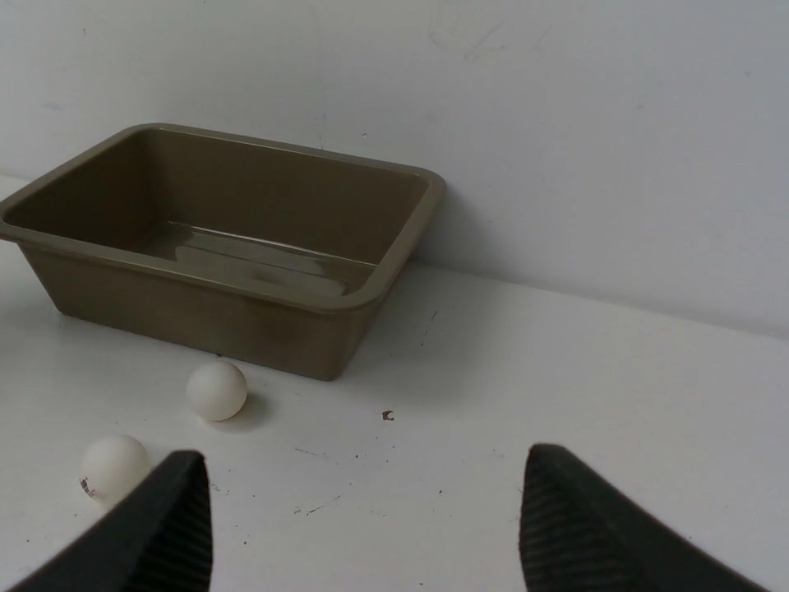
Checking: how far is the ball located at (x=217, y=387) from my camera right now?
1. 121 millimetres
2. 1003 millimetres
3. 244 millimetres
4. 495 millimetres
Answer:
4
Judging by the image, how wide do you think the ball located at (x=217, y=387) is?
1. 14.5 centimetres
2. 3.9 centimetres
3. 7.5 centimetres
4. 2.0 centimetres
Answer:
2
